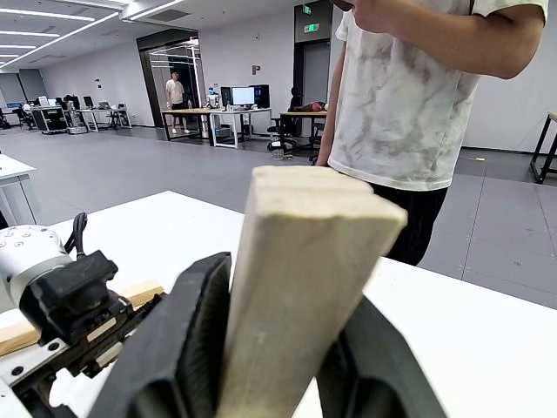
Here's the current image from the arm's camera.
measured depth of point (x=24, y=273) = 0.19 metres.
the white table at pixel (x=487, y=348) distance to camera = 0.29 metres.
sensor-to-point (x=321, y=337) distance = 0.06 metres.
